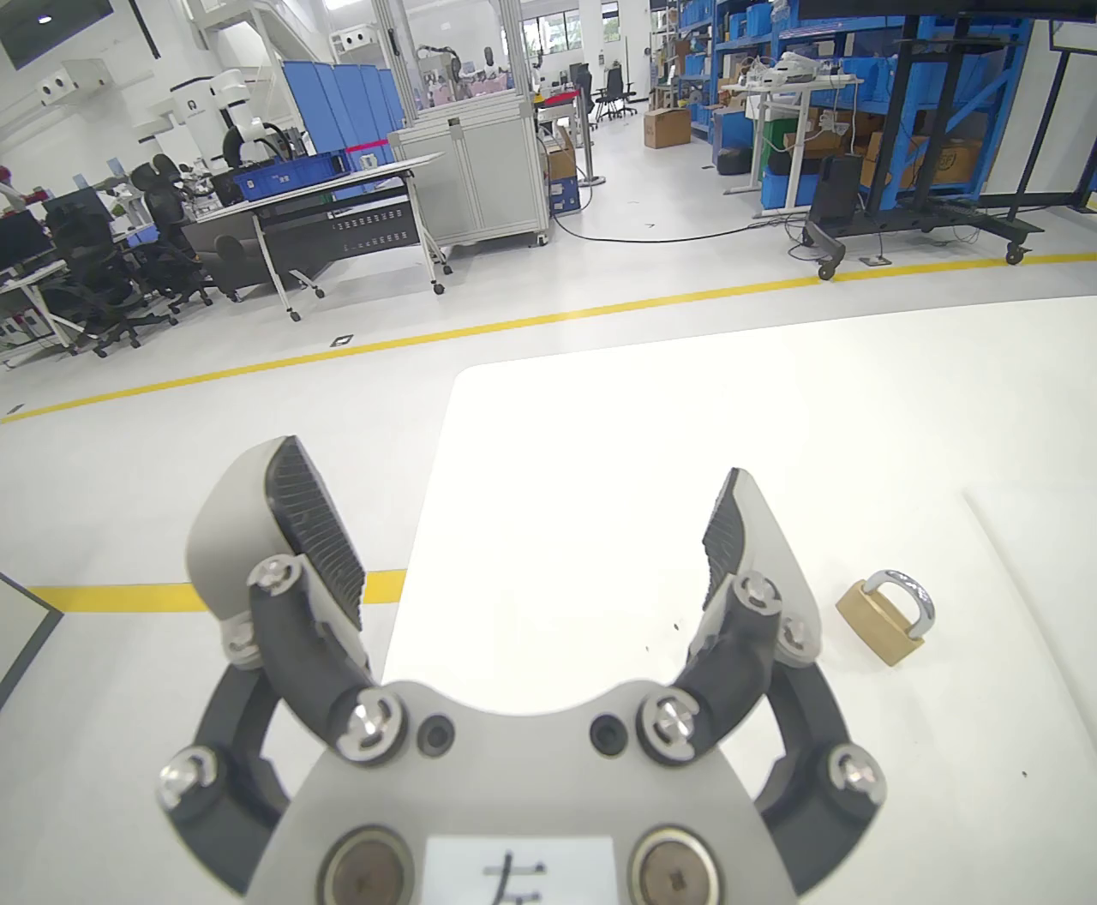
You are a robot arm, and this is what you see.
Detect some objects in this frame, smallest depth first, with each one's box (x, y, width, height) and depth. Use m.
- brass padlock: [836, 570, 99, 96], 0.236 m
- white desk: [384, 297, 713, 608], 0.327 m
- black wheeled stand: [803, 15, 240, 264], 2.010 m
- cardboard box: [861, 132, 120, 57], 2.046 m
- blue plastic bin: [233, 151, 118, 50], 2.224 m
- white desk: [195, 153, 255, 168], 2.381 m
- white desk: [723, 74, 139, 142], 2.529 m
- blue plastic bin: [761, 166, 57, 43], 2.628 m
- blue plastic bin: [746, 3, 26, 34], 3.100 m
- black office chair: [130, 154, 86, 160], 3.248 m
- cardboard box: [548, 127, 29, 55], 3.283 m
- blue plastic bin: [549, 177, 31, 37], 3.416 m
- cardboard box: [644, 108, 48, 40], 4.788 m
- black office chair: [595, 63, 41, 60], 5.650 m

